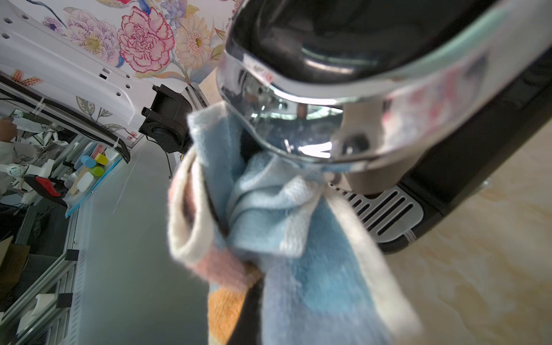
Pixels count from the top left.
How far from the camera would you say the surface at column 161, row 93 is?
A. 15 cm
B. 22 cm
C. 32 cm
C
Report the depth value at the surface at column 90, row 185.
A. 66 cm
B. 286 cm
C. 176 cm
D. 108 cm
A
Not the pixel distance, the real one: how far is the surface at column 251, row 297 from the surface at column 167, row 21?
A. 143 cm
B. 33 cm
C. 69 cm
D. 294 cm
C
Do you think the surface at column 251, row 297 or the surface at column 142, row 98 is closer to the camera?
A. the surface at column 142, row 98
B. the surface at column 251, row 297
B
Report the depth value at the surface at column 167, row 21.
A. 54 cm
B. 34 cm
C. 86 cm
A
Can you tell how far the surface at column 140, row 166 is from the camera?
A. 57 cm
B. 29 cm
A
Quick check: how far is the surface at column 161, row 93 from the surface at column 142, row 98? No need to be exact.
3 cm.
